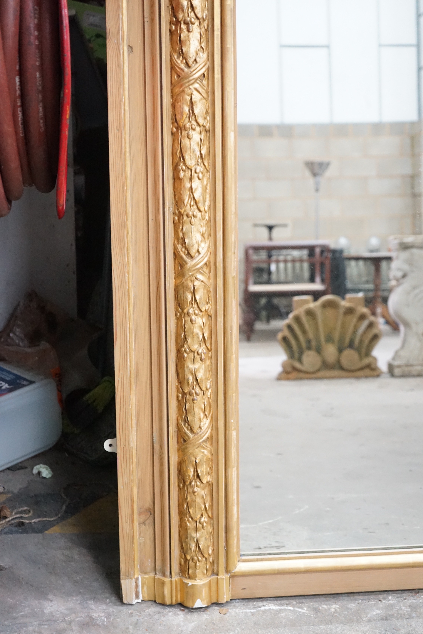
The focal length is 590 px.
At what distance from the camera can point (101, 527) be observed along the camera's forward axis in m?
2.02

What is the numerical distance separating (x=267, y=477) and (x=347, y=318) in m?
1.26

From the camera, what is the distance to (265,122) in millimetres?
2398

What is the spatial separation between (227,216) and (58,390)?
1604mm

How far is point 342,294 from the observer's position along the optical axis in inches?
129

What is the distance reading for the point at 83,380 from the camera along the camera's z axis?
2.81 metres

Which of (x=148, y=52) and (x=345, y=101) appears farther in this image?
(x=345, y=101)

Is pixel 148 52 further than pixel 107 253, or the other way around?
pixel 107 253

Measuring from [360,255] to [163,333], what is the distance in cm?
213

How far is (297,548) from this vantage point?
1.66 m

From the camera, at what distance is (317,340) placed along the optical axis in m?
3.05

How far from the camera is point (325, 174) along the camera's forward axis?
172 inches

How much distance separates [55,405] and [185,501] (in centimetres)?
129

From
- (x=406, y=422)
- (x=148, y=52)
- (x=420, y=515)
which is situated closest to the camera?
(x=148, y=52)

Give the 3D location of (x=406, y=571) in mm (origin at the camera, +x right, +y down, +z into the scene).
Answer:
(528, 691, 1595)

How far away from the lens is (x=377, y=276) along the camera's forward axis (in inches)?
148

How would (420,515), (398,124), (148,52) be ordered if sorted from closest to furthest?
(148,52) < (420,515) < (398,124)

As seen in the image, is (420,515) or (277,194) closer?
(420,515)

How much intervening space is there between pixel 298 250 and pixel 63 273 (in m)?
1.30

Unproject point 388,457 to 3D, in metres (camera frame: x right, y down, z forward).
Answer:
(0.71, 0.56, 2.36)

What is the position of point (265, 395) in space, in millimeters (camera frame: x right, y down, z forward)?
(270, 396, 2965)

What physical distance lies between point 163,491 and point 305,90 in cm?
217

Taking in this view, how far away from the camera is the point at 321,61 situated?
3.44 m
